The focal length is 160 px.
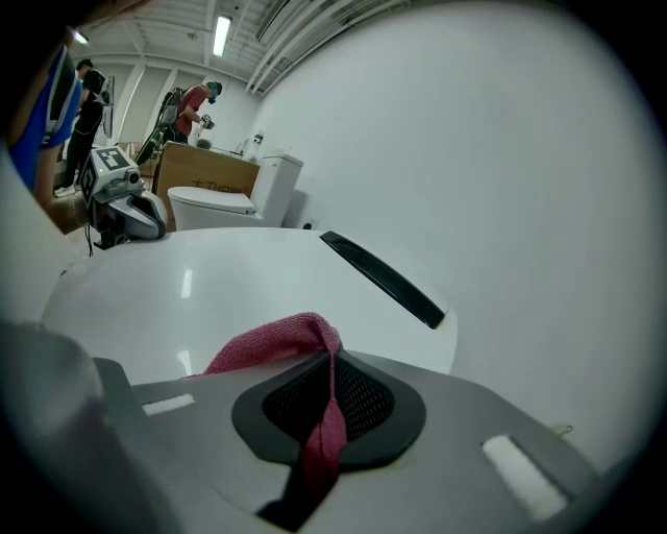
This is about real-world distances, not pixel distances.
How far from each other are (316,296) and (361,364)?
11.2 centimetres

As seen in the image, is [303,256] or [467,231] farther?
[467,231]

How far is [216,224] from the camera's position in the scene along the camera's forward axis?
612mm

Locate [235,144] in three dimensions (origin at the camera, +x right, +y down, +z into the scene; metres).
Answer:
(-2.170, -2.764, 2.595)

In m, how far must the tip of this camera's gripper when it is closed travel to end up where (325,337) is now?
0.005

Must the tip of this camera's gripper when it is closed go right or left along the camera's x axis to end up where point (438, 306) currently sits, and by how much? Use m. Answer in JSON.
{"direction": "right", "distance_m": 0.180}

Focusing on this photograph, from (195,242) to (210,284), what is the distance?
106 millimetres

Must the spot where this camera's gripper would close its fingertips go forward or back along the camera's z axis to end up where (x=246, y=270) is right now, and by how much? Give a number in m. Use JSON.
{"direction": "forward", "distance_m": 0.076}

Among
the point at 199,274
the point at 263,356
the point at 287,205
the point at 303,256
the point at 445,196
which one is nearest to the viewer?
the point at 263,356

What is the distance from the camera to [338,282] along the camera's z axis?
0.746ft

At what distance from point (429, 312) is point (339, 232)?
0.51 m

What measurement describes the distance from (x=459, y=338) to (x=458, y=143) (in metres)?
0.57

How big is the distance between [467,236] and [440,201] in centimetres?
12.7

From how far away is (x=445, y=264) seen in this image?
37.9cm

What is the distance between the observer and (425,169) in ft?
1.34

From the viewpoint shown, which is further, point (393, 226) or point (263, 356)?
point (393, 226)

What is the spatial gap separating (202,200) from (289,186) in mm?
412

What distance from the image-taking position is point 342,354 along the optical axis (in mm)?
99

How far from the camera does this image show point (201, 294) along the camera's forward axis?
0.13 m

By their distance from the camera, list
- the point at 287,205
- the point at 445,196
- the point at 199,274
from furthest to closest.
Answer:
the point at 287,205
the point at 445,196
the point at 199,274

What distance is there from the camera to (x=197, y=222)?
55.7 centimetres

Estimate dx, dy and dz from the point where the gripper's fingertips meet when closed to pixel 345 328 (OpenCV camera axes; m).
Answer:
(0.020, 0.008, 0.052)

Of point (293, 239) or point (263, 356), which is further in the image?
point (293, 239)

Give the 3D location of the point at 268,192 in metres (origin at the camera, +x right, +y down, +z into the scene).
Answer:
(-0.319, -0.379, 0.699)

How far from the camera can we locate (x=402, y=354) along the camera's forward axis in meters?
0.15

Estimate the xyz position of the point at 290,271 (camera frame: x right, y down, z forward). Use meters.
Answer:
(-0.059, 0.003, 0.212)

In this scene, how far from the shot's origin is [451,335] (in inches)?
7.82
